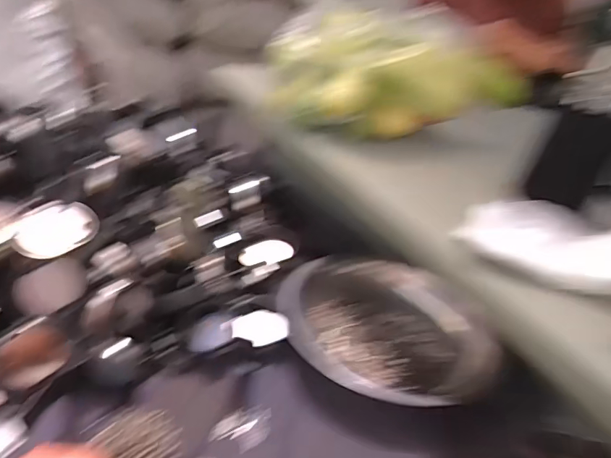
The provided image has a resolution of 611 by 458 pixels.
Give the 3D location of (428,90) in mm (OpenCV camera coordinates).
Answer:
(163, -189, 656)

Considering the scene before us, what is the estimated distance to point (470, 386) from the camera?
513 mm

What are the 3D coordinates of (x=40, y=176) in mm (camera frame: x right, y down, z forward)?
(-315, -63, 486)

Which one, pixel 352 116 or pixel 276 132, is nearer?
pixel 352 116

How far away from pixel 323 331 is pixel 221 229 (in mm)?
221

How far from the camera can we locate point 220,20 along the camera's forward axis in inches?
103.45

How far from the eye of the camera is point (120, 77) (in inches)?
85.85

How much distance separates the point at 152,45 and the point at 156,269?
240.5cm

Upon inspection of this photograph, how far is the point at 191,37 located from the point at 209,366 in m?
2.540

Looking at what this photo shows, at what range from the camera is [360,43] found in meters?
0.688

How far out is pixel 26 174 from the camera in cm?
47.8

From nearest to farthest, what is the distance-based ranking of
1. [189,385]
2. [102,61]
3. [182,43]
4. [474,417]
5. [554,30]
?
[189,385] → [474,417] → [554,30] → [102,61] → [182,43]

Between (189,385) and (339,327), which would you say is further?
(339,327)

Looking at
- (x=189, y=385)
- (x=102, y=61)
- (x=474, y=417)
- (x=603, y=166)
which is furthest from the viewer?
(x=102, y=61)

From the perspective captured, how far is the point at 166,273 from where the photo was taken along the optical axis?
0.518 m

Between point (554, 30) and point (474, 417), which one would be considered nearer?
point (474, 417)

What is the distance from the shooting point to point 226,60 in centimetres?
274.1

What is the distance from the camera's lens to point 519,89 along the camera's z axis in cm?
74.9

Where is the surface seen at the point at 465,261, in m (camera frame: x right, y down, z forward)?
(0.155, 0.034, 0.466)

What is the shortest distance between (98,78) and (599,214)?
6.995 feet

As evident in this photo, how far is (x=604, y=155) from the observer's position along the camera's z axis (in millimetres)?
576

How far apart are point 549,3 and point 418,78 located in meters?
0.773

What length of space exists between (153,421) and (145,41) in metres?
2.520
